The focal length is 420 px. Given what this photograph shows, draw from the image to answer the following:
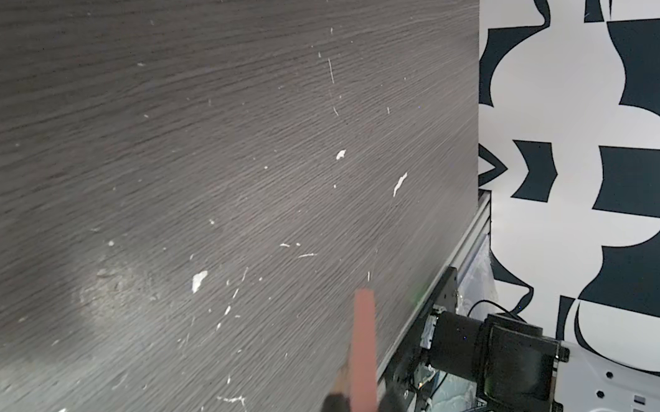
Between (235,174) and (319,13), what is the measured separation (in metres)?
0.113

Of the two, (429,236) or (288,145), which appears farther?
(429,236)

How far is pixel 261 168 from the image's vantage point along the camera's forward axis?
9.29 inches

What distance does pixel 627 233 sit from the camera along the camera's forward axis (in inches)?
24.24

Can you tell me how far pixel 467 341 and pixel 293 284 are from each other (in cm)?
26.7

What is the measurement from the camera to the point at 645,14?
0.505 m

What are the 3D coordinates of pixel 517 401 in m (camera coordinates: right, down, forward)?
(0.185, 0.178, 0.407)

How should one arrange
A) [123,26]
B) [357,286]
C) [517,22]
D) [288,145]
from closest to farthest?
[123,26]
[288,145]
[357,286]
[517,22]

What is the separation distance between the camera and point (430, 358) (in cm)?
47.7

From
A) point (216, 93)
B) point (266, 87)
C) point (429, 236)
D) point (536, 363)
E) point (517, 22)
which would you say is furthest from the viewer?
point (517, 22)

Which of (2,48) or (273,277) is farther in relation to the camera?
(273,277)

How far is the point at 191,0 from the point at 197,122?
5.0 centimetres

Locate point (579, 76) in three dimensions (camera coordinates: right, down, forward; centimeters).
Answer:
(36.1, -17.6, 57.4)

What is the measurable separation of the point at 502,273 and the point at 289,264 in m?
0.604

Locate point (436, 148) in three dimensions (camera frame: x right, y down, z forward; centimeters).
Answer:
(12.4, -6.3, 47.2)

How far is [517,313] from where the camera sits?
0.770m

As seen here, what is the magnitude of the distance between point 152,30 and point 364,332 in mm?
140

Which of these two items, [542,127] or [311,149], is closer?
[311,149]

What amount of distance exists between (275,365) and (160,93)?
0.171 metres

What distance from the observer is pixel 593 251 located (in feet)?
2.149

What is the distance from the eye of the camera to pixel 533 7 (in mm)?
574

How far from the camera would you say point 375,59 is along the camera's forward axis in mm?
328

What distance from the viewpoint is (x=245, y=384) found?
0.820ft
